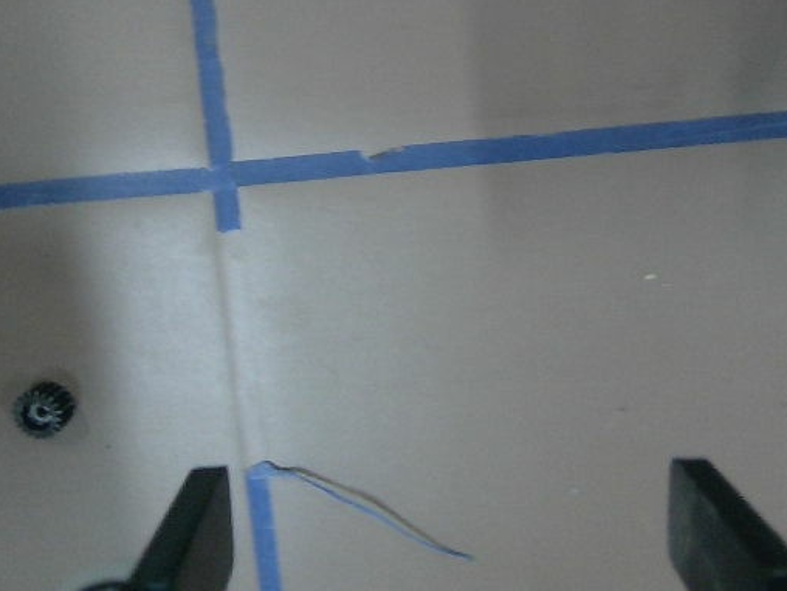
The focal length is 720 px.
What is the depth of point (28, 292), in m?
0.325
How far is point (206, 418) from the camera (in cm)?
33.4
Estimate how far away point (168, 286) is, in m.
0.322
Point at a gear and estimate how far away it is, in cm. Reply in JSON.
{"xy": [42, 411], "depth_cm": 33.5}
